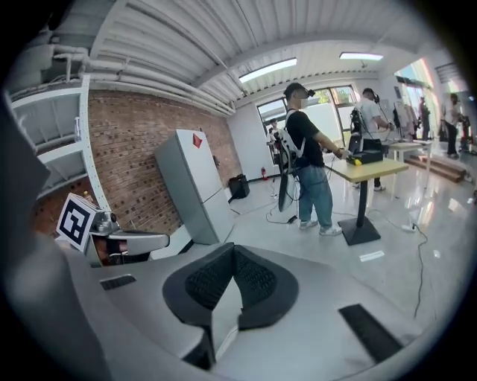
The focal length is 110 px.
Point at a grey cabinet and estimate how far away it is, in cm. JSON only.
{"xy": [194, 187], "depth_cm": 116.2}
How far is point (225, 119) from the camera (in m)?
3.43
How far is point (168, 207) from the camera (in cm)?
139.9
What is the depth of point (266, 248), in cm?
114.8
